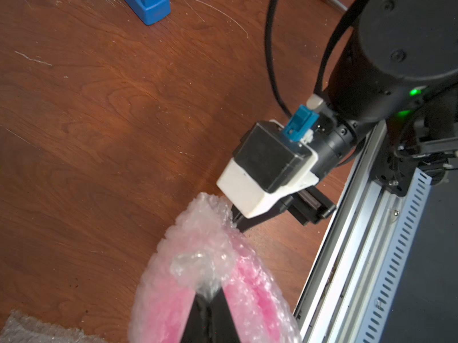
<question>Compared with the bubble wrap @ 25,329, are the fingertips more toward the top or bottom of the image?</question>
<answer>top</answer>
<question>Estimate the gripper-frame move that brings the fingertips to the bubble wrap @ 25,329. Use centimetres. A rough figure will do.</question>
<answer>left 23 centimetres, down 18 centimetres, forward 7 centimetres</answer>
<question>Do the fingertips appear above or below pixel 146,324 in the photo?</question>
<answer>above</answer>
